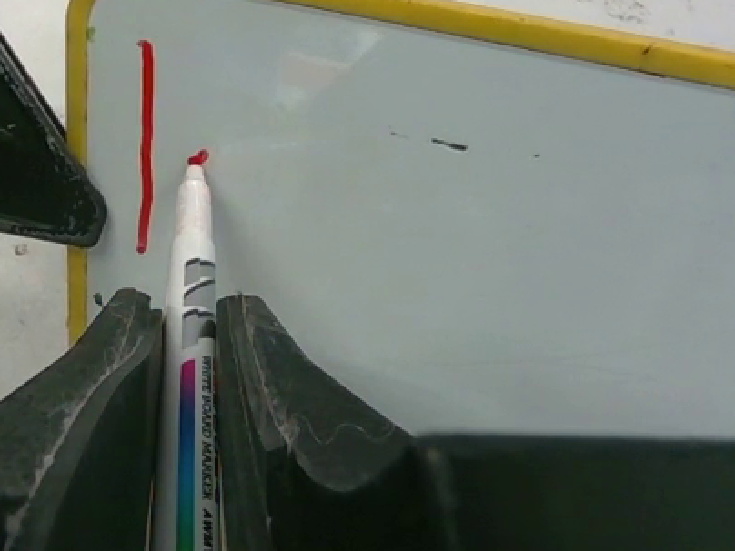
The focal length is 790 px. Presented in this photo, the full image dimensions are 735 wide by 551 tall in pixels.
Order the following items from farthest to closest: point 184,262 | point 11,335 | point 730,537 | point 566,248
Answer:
1. point 11,335
2. point 566,248
3. point 184,262
4. point 730,537

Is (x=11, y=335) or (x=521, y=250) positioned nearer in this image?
(x=521, y=250)

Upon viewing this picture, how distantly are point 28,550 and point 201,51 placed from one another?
14.8cm

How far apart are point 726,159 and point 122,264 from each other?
14.2 cm

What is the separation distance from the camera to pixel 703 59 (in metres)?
0.153

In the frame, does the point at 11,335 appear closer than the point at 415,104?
No

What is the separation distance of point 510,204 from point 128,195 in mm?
94

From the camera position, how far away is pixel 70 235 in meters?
0.197

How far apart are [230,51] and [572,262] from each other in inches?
3.50

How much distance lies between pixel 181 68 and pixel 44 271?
0.215 metres

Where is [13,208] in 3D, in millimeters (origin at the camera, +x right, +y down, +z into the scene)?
(-89, -16, 186)

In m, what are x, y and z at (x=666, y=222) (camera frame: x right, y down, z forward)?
(0.060, -0.011, 0.178)

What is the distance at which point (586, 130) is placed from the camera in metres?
0.169

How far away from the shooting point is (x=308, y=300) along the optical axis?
0.663 ft

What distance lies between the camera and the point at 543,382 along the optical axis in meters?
0.204

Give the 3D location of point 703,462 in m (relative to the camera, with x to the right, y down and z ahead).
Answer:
(0.013, 0.008, 0.036)

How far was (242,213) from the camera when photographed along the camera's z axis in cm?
19.2

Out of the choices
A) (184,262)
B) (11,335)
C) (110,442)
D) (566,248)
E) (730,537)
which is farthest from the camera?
(11,335)

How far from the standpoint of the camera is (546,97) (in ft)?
0.544

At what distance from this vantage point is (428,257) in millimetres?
191

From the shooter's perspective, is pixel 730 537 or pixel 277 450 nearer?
pixel 730 537

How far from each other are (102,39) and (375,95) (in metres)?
0.066

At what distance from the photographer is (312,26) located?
16.6cm
